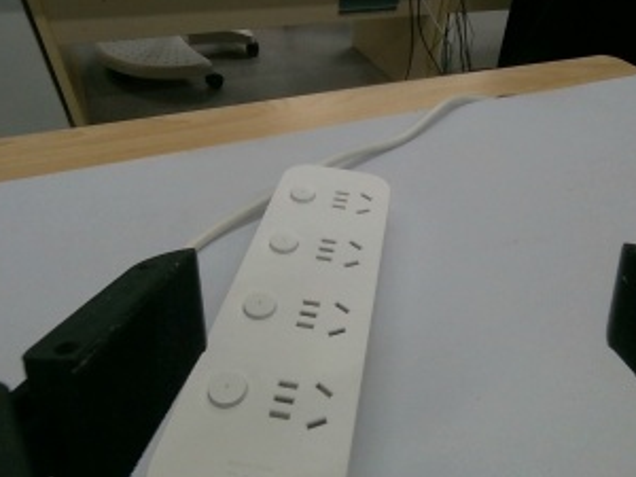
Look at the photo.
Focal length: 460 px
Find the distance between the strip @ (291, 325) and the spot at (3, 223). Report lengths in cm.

20.5 centimetres.

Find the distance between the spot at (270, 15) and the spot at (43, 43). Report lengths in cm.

60.1 centimetres.

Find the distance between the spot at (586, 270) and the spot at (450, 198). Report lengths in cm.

10.2 centimetres.

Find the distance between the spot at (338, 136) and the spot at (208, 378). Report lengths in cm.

24.6 centimetres.

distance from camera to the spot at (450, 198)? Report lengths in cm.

32.6 centimetres.

